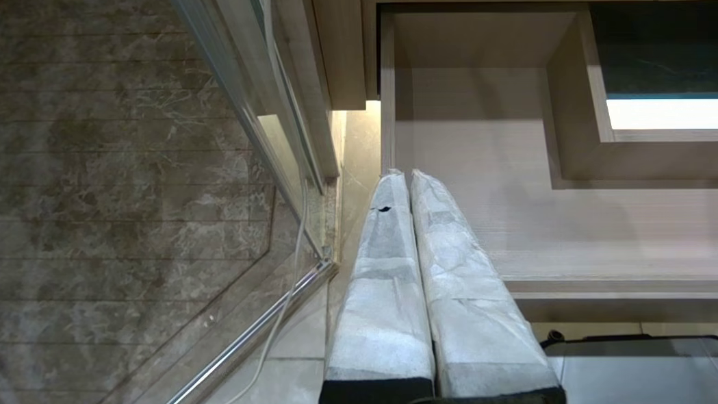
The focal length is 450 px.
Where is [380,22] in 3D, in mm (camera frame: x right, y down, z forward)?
(28, -249, 619)

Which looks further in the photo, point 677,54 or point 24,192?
point 24,192

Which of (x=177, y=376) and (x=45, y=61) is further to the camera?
(x=45, y=61)

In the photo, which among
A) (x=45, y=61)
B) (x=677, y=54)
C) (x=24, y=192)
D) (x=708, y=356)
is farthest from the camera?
(x=45, y=61)

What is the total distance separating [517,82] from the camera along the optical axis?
0.697 metres

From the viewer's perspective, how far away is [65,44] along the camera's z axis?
1.070 metres

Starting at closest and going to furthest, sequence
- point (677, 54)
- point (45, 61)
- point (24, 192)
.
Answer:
point (677, 54) < point (24, 192) < point (45, 61)

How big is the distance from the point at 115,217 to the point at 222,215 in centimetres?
21.6

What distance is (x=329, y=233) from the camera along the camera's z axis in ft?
2.840

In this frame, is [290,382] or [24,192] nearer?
[290,382]

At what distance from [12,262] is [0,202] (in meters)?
0.142

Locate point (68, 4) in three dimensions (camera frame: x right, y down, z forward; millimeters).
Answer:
(-720, -488, 1112)

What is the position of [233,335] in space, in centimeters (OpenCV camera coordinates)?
(-22.8, 24.1, 80.3)

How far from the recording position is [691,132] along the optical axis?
21.10 inches

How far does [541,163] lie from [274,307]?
1.679 feet

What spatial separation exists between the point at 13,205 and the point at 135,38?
0.458 m

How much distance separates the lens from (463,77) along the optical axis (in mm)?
704

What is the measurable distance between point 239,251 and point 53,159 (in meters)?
0.465

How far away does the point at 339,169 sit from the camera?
0.900 metres

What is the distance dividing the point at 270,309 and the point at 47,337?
0.414 m

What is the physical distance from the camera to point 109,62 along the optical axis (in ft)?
3.429

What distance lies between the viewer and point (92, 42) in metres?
1.067

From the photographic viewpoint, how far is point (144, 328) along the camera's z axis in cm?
81.4
